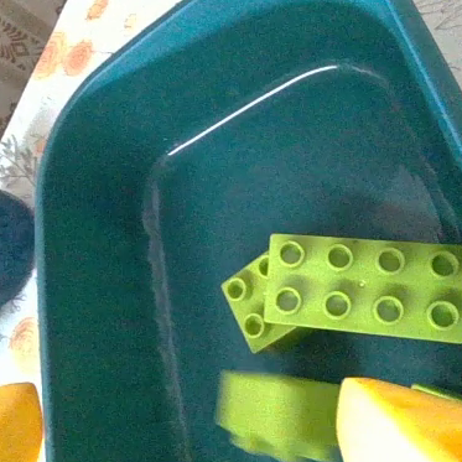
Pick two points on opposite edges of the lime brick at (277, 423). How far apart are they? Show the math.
True size ≈ 2.9 cm
Opposite edges: (274, 457), (282, 375)
Size in pixels = √((282 − 274)² + (457 − 375)²) = 82 px
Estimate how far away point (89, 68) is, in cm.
33.5
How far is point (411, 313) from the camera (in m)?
0.154
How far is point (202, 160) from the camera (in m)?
0.247
